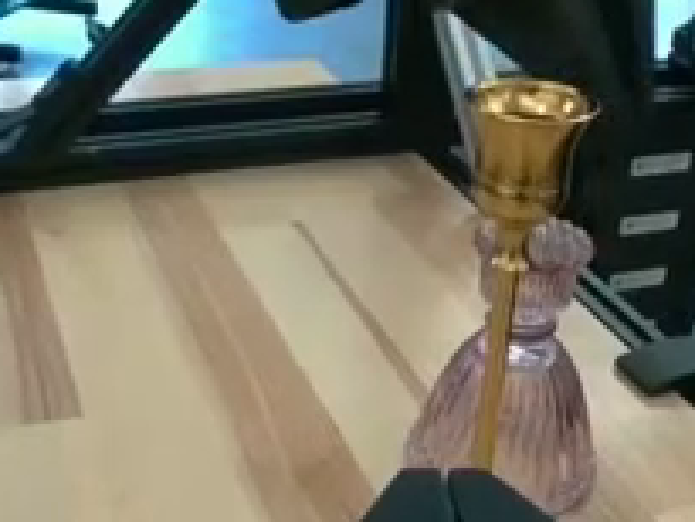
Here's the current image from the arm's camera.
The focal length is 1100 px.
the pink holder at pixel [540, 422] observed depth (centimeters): 34
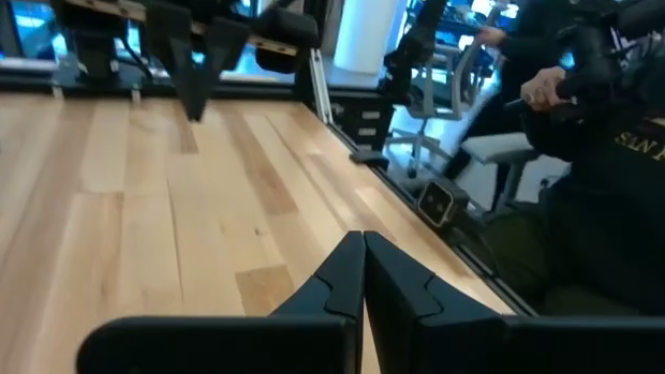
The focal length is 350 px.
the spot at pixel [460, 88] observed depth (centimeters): 224
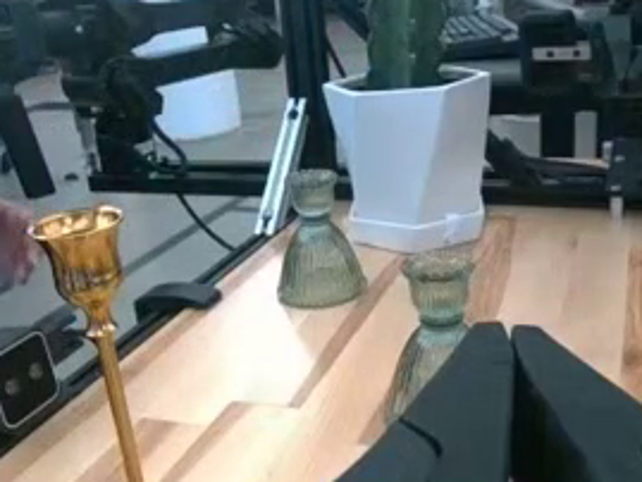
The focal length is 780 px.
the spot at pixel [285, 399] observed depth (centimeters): 47
